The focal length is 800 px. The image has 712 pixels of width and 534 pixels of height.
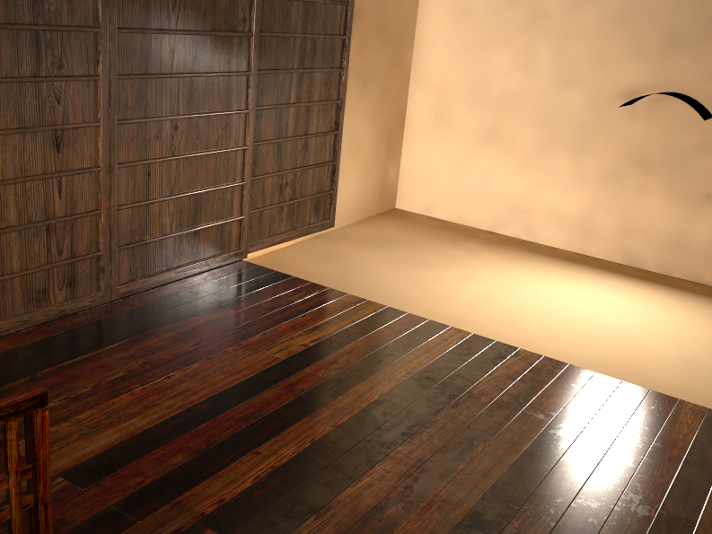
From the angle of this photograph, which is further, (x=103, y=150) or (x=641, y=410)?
(x=103, y=150)

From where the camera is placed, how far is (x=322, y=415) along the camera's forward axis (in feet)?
9.40

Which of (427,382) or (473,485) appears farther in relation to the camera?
(427,382)

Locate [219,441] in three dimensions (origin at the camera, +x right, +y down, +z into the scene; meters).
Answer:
(-0.45, 0.58, 2.64)

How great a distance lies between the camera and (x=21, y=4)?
297 centimetres

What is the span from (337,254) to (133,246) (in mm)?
1436

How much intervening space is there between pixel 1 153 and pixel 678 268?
3879 millimetres

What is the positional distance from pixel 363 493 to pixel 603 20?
11.8 ft

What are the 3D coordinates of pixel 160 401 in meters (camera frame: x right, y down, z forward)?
(-0.70, 0.48, 2.85)

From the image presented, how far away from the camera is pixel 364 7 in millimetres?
4952

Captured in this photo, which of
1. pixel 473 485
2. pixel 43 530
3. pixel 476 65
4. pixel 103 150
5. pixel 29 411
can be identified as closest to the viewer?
pixel 29 411

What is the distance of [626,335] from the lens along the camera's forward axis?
4.00m

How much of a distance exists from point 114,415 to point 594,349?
88.4 inches

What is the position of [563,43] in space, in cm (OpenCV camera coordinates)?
(131, -141, 502)

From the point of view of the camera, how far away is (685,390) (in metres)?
3.46

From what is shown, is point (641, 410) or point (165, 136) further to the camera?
point (165, 136)

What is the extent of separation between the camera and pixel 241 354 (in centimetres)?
328

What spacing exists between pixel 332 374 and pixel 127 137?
4.62 feet

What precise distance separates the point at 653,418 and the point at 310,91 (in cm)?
268

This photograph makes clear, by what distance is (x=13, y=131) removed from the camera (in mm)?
3054

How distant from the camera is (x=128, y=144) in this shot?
357 centimetres

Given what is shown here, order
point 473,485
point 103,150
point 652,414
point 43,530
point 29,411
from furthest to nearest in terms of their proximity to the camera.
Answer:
point 103,150
point 652,414
point 473,485
point 43,530
point 29,411

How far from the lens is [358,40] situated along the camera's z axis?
499cm
